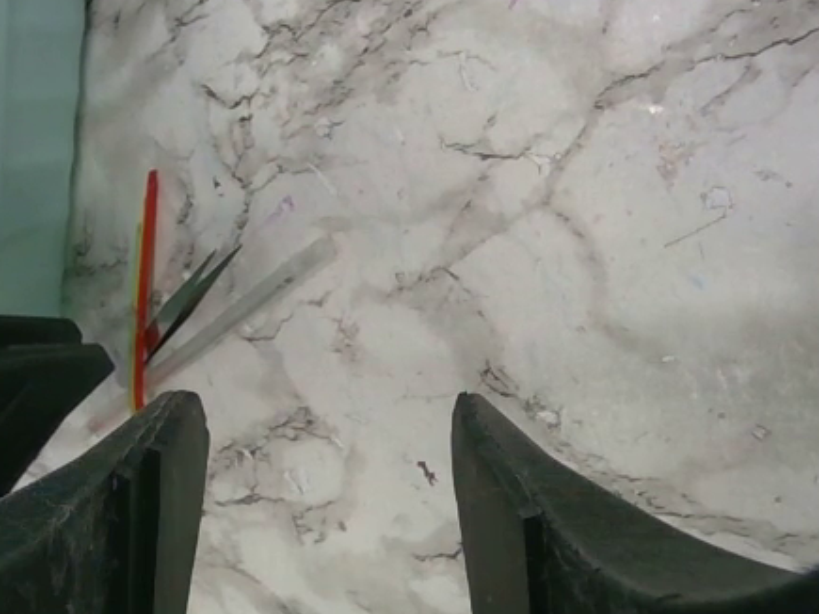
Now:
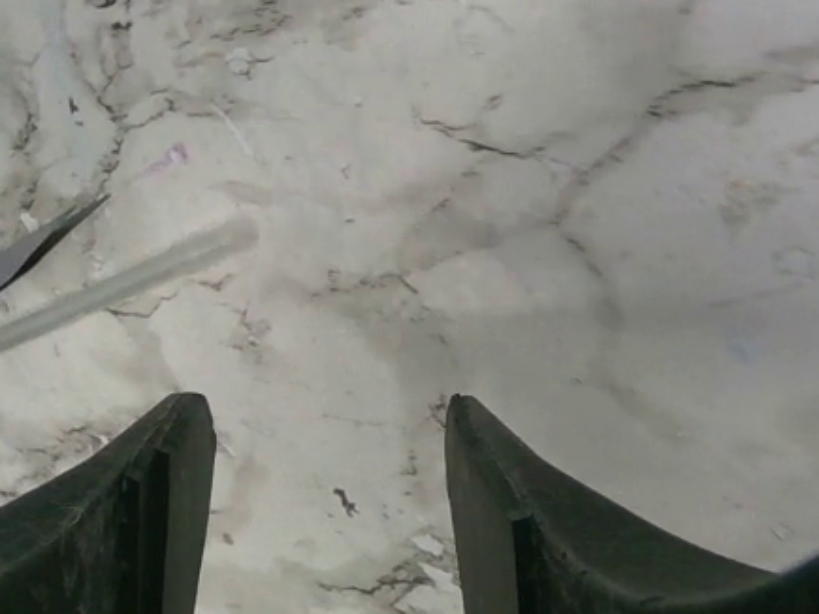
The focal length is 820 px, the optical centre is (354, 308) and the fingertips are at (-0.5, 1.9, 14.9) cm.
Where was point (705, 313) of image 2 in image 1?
[663, 252]
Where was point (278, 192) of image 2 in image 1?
[356, 219]
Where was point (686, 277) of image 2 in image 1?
[644, 226]
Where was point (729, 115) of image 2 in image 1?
[649, 97]
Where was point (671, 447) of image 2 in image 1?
[661, 372]
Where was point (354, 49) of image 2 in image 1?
[396, 103]
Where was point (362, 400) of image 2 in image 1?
[430, 377]
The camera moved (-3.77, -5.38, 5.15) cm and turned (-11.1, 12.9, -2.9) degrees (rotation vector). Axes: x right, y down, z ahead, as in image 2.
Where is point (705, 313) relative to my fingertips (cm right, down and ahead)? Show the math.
In image 1: (663, 252)
Lens distortion: small
Corrected for the turn = (663, 252) rotated by (11.1, -12.9, 2.9) degrees = (477, 107)
Shift in x = 477 - 705 = -228 px
Pixels from centre = 477 - 354 = 123 px
Depth = (focal length * move right - pixels from centre * move ahead) / shift = (820 * (-3.77) - 123 * 5.15) / (-228) = (-3091.4 - 633.45) / (-228) = -3724.85 / (-228) = 16.3 cm
Right of the camera = (x - centre x) * depth / focal length = (705 - 354) * 16.3 / 820 = 7.0 cm
Down from the camera = (y - centre y) * depth / focal length = (313 - 308) * 16.3 / 820 = 0.1 cm
Offset = (right, down, depth) - fingertips = (7.0, 0.1, 16.3) - (-0.5, 1.9, 14.9) = (7.5, -1.8, 1.4) cm
If I closed now, would that point be between the fingertips? no
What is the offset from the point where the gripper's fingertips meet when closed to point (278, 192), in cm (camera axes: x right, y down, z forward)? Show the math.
In image 1: (356, 219)
Lens distortion: small
Corrected for the turn = (356, 219) rotated by (11.1, -12.9, 2.9) degrees = (173, 43)
Shift in y = 43 - 192 = -149 px
Pixels from centre = 43 - 308 = -265 px
Depth = (focal length * move down - pixels from centre * move ahead) / shift = (820 * (-5.38) - (-265) * 5.15) / (-149) = (-4411.6 - (-1364.75)) / (-149) = -3046.85 / (-149) = 20.4 cm
Right of the camera = (x - centre x) * depth / focal length = (278 - 354) * 20.4 / 820 = -1.9 cm
Down from the camera = (y - centre y) * depth / focal length = (192 - 308) * 20.4 / 820 = -2.9 cm
Offset = (right, down, depth) - fingertips = (-1.9, -2.9, 20.4) - (-0.5, 1.9, 14.9) = (-1.4, -4.8, 5.5) cm
If I closed now, would that point be between the fingertips? no
